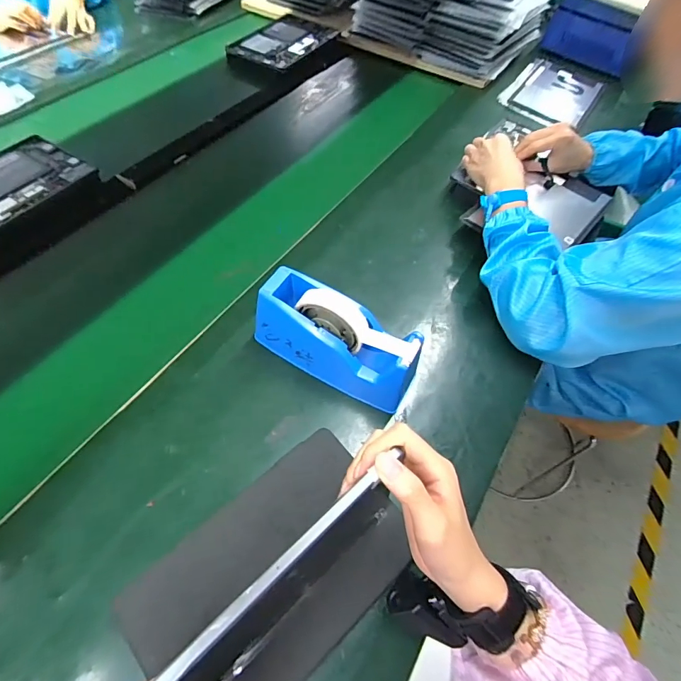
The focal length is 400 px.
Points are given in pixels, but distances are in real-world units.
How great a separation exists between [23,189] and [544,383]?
976 mm

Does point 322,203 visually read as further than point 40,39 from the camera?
No

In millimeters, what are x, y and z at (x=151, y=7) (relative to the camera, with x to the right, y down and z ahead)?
(-531, -934, 1128)

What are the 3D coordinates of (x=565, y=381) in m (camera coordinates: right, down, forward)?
(0.427, 0.077, 0.762)

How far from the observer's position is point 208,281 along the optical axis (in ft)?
2.094

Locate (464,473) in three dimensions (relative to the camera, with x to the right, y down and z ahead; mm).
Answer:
(146, 157, 472)

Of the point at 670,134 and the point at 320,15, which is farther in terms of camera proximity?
the point at 320,15

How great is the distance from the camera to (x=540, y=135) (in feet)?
2.346

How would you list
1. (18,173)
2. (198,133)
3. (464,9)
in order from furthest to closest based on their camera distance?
(464,9) → (198,133) → (18,173)

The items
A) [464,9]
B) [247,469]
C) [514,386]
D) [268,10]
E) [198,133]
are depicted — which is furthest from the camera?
[268,10]

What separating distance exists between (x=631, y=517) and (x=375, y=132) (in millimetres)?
1217

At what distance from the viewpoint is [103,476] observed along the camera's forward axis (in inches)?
16.44

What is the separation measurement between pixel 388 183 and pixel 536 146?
0.268 metres

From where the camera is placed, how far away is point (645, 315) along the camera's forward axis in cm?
50.2

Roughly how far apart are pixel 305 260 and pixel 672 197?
0.517 metres

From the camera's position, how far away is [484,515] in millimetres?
1136

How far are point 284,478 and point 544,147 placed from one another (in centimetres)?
69.6

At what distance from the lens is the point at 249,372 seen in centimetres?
50.4

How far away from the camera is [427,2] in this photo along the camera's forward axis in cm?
93.5

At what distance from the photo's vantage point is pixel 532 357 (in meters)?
0.543

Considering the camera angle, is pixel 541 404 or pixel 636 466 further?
pixel 636 466

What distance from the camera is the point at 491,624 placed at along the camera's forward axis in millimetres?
288

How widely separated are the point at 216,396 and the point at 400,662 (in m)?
0.322
